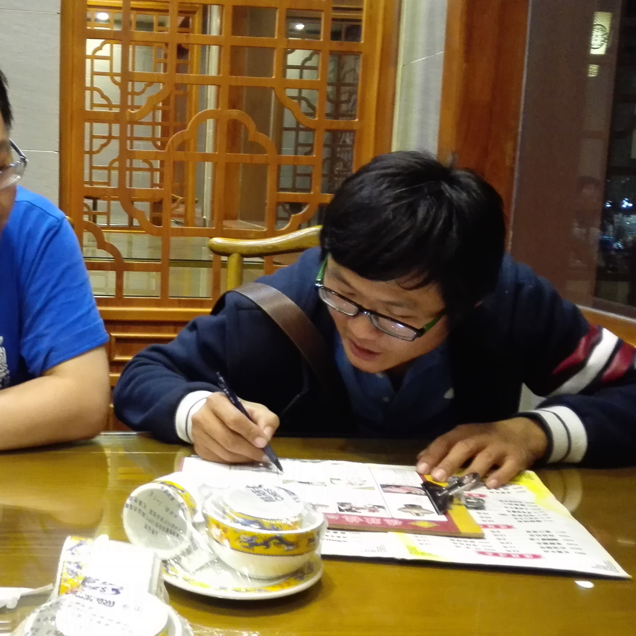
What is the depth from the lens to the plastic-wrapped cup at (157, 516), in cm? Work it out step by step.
Edges: (161, 483), (161, 558)
Actual size across the line of sight ≈ 6.8 cm
Size in pixels = 558 - 483 = 75 px
Focal length ≈ 840 px
Distance from the camera = focal length × actual size / size in pixels = 840 × 6.8 / 75 = 76.2 cm
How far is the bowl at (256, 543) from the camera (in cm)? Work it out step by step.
Edges: (203, 511), (326, 525)
Actual size across the line of sight ≈ 10.4 cm
Size in pixels = √((326 - 203)² + (525 - 511)²) = 124 px
Distance from the camera = focal length × actual size / size in pixels = 840 × 10.4 / 124 = 70.5 cm
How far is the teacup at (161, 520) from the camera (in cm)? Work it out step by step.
Edges: (160, 483), (160, 558)
Actual size across the line of sight ≈ 6.7 cm
Size in pixels = 558 - 483 = 75 px
Distance from the camera = focal length × actual size / size in pixels = 840 × 6.7 / 75 = 75.0 cm
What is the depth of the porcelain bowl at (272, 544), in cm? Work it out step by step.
Edges: (206, 529), (325, 529)
Actual size across the line of sight ≈ 10.0 cm
Size in pixels = 325 - 206 = 119 px
Distance from the camera = focal length × actual size / size in pixels = 840 × 10.0 / 119 = 70.6 cm
